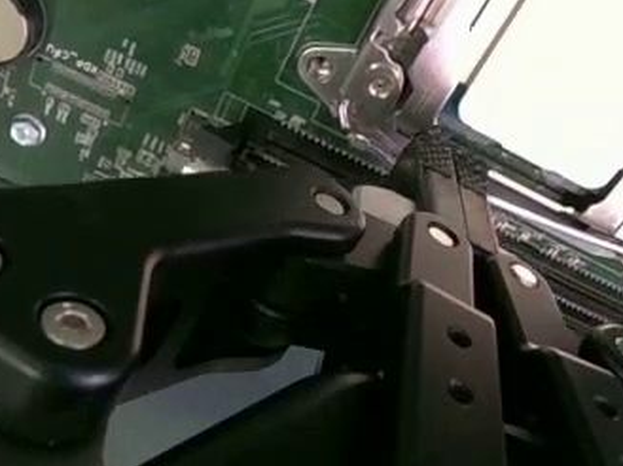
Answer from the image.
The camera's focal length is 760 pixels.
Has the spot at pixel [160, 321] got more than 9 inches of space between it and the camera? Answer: No
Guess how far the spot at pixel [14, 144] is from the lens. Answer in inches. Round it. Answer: Around 7 inches
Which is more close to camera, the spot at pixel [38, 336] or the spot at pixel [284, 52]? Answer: The spot at pixel [38, 336]
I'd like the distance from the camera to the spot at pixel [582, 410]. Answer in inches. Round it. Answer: Around 3 inches
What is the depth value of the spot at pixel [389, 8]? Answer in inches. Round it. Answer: Around 6 inches
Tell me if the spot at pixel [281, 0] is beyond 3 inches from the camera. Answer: Yes
